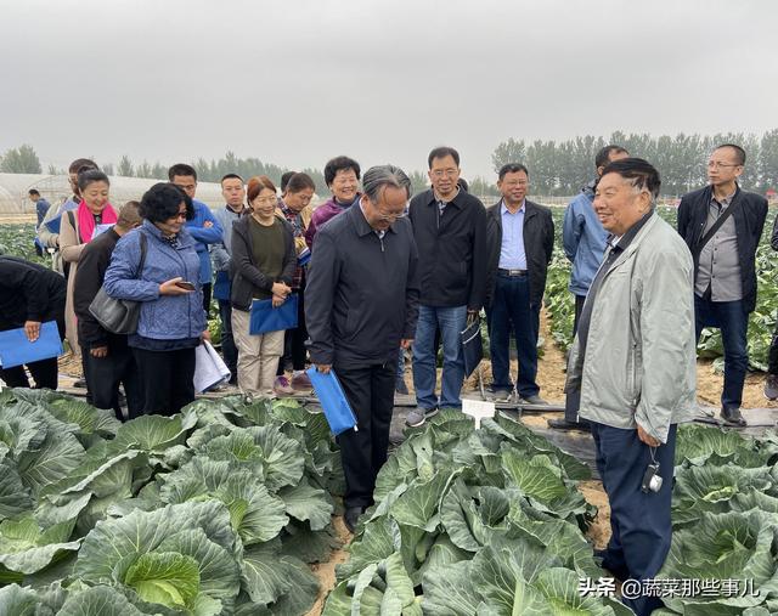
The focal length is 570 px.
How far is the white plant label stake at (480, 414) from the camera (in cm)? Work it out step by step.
Edge pixels: (461, 410), (495, 410)
Real size ≈ 21.9 cm
Size in pixels = 495 − 461 = 34 px
Depth = focal length × real size ÷ size in pixels = 570 × 21.9 ÷ 34 = 367.1 cm
